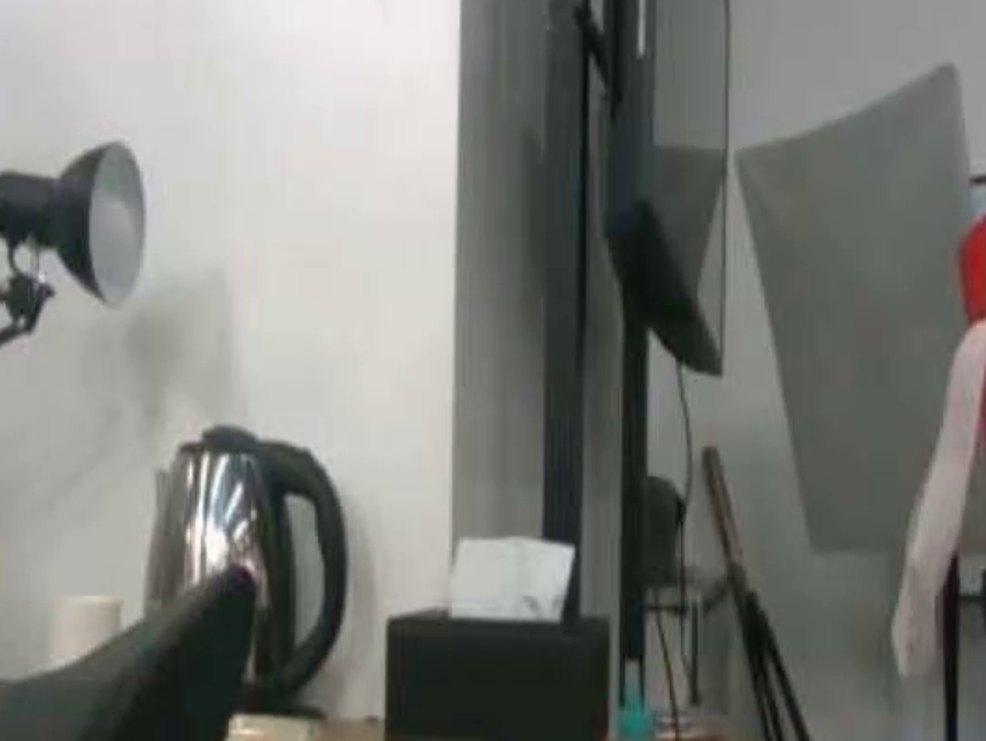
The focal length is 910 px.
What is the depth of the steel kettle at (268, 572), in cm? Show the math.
True span ≈ 19.6 cm
Endpoints: (147, 558), (347, 581)
Span in the image = √((347 - 147)² + (581 - 558)²) = 201 px
Distance from the camera = focal length · true span / span in the image = 910 · 19.6 / 201 = 88.7 cm
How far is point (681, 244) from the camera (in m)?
1.06
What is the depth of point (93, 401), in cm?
108.0
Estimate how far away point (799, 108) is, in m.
3.11
